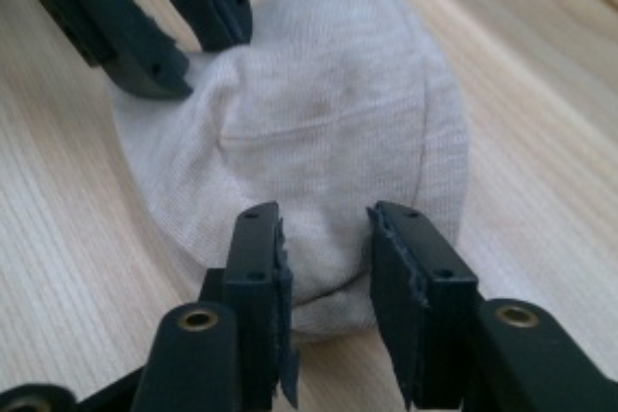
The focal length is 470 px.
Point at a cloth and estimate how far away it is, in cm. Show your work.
Pixel: (338, 112)
Edges: (178, 244), (454, 81)
Size in pixels = √((454 − 178)² + (244 − 81)²) = 321 px
Physical size ≈ 6.5 cm
Distance = focal length × physical size / size in pixels = 470 × 6.5 / 321 = 9.5 cm
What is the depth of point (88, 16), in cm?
10.9
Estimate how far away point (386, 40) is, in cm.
9.6
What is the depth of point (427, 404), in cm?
7.2
